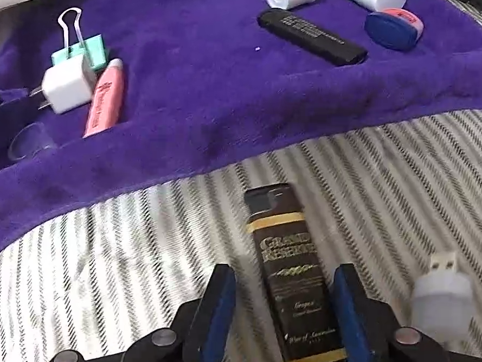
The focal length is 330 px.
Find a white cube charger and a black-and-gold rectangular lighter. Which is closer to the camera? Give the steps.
White cube charger: at (66, 84), depth ~ 16.1 cm
Black-and-gold rectangular lighter: at (288, 241), depth ~ 12.3 cm
Comparison: 12.3 < 16.1
Answer: black-and-gold rectangular lighter
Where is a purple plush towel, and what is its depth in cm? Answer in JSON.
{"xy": [207, 106], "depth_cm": 12.7}
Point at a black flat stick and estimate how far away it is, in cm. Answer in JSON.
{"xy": [313, 36], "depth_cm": 19.3}
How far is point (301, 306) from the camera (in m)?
0.11
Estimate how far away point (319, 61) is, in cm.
19.4
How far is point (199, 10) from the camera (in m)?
0.24
